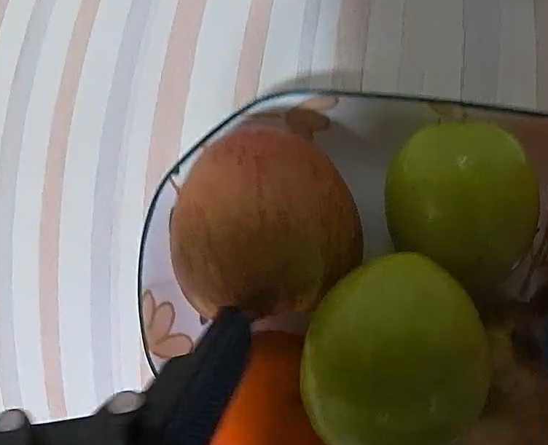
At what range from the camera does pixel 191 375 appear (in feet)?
0.304

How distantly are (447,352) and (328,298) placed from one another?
0.033m

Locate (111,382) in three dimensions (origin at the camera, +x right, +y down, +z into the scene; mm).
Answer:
(-86, 79, 205)

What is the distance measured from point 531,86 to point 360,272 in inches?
5.31

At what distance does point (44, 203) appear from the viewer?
21.1 cm

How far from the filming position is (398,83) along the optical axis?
0.602ft

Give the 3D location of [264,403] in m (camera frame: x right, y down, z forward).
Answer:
(-0.005, 0.055, 0.130)

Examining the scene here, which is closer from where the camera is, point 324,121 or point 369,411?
point 369,411

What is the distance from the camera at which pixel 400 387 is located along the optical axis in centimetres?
9.8

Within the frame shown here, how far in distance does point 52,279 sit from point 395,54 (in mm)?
200

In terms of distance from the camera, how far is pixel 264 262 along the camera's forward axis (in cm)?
12.4

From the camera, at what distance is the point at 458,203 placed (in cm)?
12.5

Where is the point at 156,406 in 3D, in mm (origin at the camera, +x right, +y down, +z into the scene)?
(-26, 37, 84)

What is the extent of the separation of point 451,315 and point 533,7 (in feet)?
0.548

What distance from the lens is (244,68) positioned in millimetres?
195

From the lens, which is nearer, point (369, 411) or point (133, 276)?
point (369, 411)

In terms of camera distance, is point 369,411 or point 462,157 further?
point 462,157

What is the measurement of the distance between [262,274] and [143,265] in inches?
2.67

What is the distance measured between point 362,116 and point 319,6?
0.066 metres

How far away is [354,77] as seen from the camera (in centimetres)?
18.7

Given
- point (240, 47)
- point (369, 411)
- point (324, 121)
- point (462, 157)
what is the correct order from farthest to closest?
point (240, 47) → point (324, 121) → point (462, 157) → point (369, 411)

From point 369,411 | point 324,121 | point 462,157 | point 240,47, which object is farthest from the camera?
point 240,47

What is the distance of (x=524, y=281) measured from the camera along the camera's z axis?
144 mm
